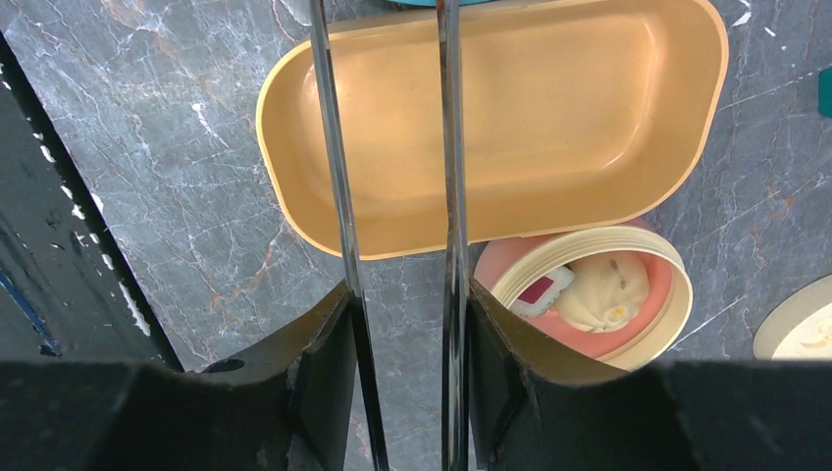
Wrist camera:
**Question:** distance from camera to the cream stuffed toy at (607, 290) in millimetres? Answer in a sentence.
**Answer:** I'd say 244 mm.

